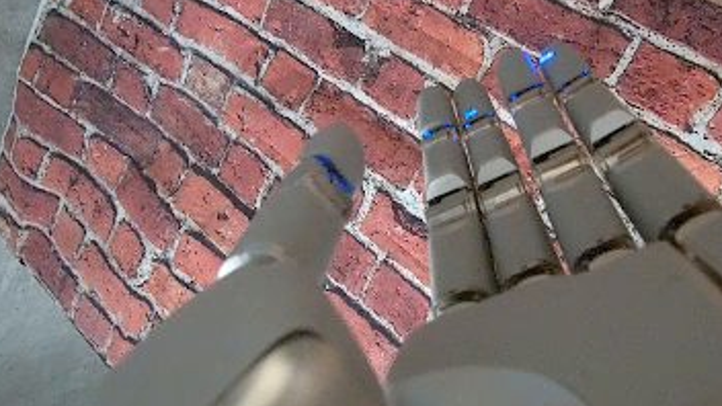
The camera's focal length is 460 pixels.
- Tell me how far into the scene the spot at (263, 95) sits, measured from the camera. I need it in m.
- ~0.696 metres.
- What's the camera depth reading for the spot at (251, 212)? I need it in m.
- ~0.697 metres.
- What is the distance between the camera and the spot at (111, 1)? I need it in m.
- ~0.843 metres.
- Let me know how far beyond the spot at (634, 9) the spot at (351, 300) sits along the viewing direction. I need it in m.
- ~0.194 metres.
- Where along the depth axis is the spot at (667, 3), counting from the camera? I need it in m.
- ~0.395 metres.
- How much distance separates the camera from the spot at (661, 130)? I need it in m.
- ~0.399 metres.
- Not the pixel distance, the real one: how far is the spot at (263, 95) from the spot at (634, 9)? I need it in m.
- ~0.504 metres.
